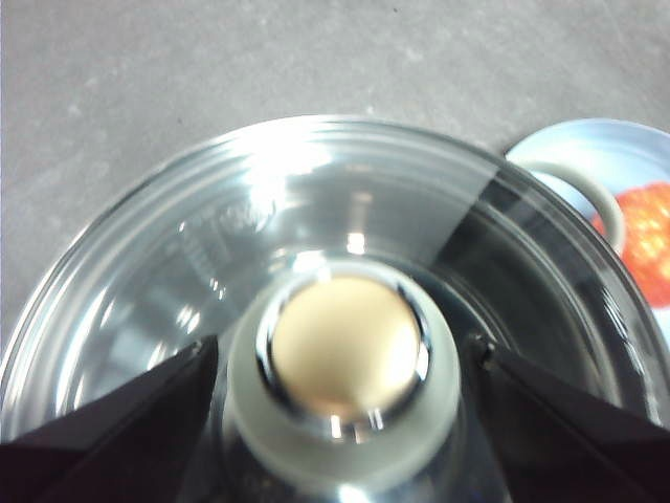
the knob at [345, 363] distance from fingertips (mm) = 8
